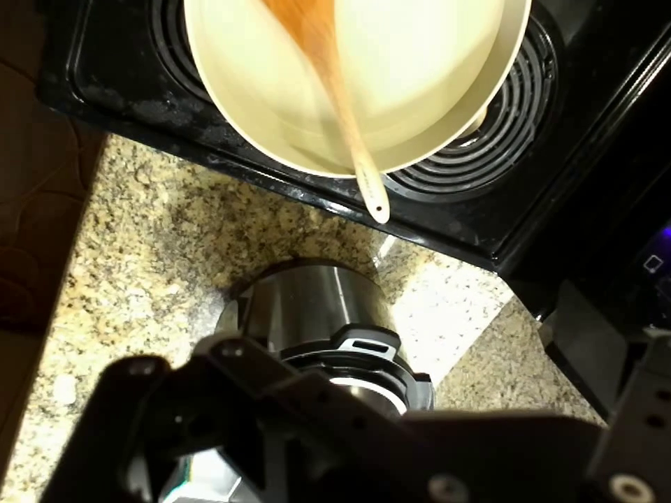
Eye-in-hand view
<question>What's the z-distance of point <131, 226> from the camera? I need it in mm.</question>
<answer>around 624mm</answer>
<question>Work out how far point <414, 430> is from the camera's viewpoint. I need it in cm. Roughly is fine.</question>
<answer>around 9cm</answer>
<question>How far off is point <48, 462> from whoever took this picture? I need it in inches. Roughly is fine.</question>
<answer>around 33in</answer>
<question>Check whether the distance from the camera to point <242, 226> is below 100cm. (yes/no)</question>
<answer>yes</answer>
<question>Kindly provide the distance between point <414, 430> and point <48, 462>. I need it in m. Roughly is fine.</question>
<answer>around 0.96m</answer>
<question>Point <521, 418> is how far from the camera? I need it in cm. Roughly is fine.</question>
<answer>around 10cm</answer>
